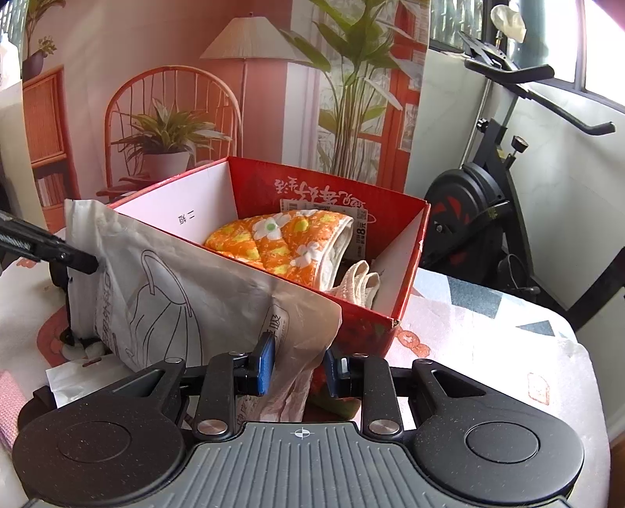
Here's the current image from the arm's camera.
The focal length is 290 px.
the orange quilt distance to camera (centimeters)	34.6
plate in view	no
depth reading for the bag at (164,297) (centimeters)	17.7
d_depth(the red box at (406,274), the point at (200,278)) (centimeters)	4.3
